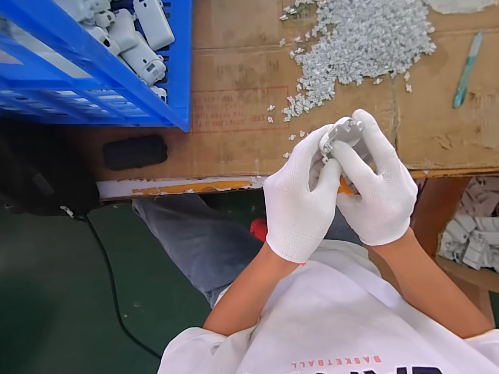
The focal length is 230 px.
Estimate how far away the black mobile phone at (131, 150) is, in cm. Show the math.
Edges: (103, 157), (167, 148)
Physical size across the view ≈ 12.1 cm
Size in the image = sqrt((167 - 103)^2 + (157 - 148)^2) = 65 px
Distance from the camera = focal length * physical size / size in the image = 230 * 12.1 / 65 = 42.8 cm
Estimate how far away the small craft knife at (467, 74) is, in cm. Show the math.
Edges: (480, 30), (456, 108)
Physical size across the view ≈ 13.6 cm
Size in the image = sqrt((480 - 456)^2 + (108 - 30)^2) = 82 px
Distance from the camera = focal length * physical size / size in the image = 230 * 13.6 / 82 = 38.1 cm
